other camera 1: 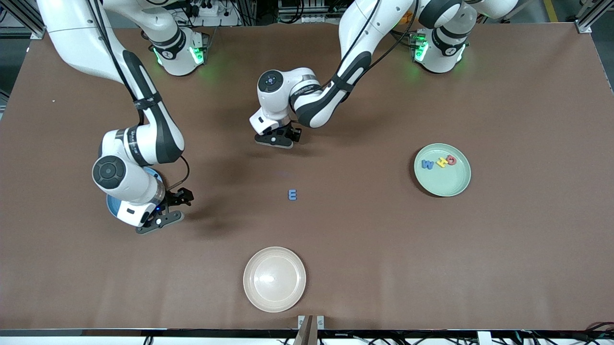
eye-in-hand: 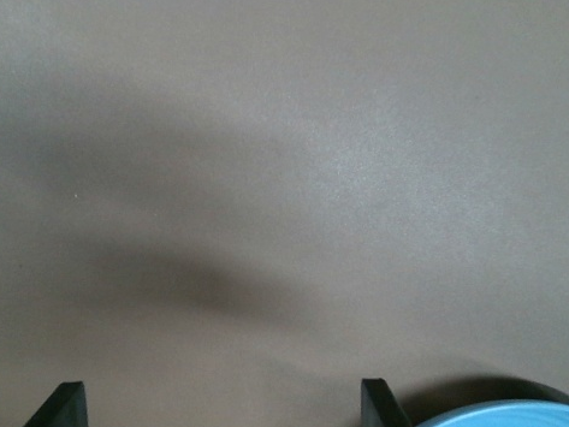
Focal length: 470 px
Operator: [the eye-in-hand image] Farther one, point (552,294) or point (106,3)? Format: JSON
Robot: {"answer": "point (552,294)"}
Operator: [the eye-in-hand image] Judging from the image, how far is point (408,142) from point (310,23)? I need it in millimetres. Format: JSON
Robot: {"answer_mm": 74}
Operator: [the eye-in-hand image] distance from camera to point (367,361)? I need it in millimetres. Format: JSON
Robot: {"answer_mm": 247}
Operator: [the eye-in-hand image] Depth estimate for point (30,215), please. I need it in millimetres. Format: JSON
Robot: {"answer_mm": 222}
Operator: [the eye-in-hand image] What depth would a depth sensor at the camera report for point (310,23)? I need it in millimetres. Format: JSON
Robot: {"answer_mm": 222}
